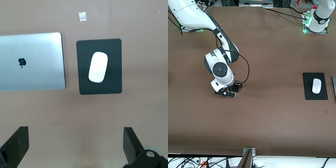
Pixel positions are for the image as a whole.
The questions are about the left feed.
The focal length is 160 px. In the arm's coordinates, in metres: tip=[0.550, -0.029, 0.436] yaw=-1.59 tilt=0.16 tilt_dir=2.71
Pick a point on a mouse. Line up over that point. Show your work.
Mouse: at (98, 67)
Where the gripper would land: (91, 58)
Gap right in the picture ≈ 0.026 m
Gap up in the picture ≈ -0.032 m
Picture right, in the arm's axes = (cos(yaw), sin(yaw)) = (cos(-1.59), sin(-1.59)) = (-0.019, -1.000)
Picture up, in the arm's axes = (-sin(yaw), cos(yaw)) = (1.000, -0.019)
Move = gap right × picture right + gap up × picture up = 0.026 × (-0.019, -1.000) + (-0.032) × (1.000, -0.019) = (-0.032, -0.025) m
New position = tip + move = (0.550, -0.029) + (-0.032, -0.025) = (0.518, -0.054) m
Length of the move = √((-0.032)² + (-0.025)²) = 0.041 m
Already lined up (within 0.02 m)? 0.041 ≥ 0.02, so no
